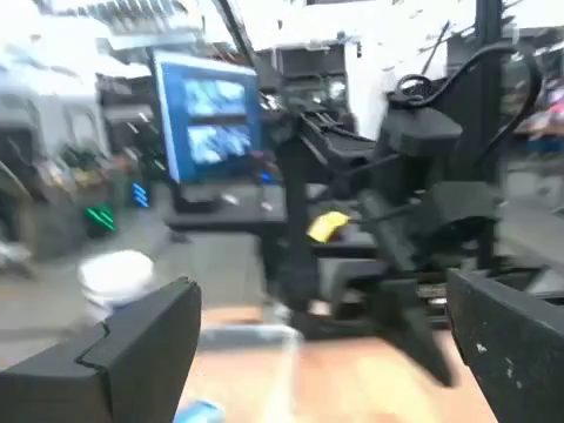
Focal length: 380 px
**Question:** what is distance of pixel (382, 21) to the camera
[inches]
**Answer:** 191.4 in.

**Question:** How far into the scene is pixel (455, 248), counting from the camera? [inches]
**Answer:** 12.0 in.

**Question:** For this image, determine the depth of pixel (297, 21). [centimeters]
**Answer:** 482.8 cm.

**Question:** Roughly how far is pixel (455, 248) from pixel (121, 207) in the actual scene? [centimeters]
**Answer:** 536.4 cm.

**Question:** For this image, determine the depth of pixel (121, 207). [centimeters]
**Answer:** 514.7 cm.

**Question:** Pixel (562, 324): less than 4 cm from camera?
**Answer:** Nope.

